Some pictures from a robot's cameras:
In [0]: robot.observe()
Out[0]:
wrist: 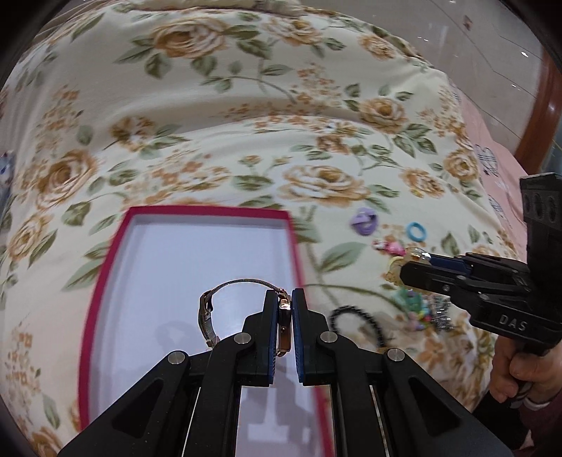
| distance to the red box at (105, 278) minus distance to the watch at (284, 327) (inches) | 2.3 |
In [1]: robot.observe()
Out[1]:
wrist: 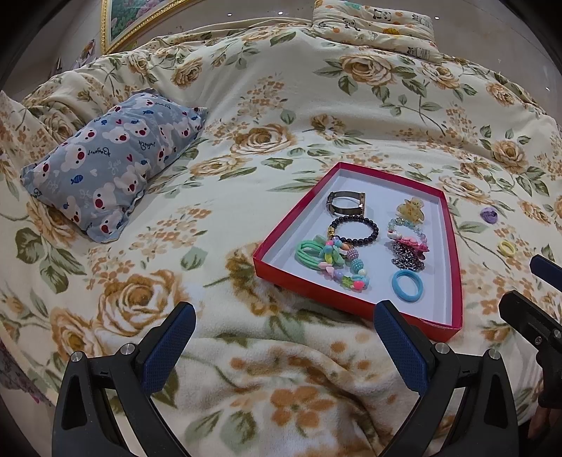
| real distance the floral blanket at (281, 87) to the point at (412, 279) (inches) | 23.7 |
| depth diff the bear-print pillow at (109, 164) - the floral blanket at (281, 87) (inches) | -7.1 |
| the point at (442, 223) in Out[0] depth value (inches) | 13.3 |
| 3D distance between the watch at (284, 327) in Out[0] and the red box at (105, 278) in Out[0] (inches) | 7.8 |
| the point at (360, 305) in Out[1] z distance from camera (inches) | 6.6 |
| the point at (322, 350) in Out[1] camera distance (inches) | 6.6 |
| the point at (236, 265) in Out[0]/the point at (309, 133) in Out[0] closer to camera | point at (236, 265) in Out[0] |
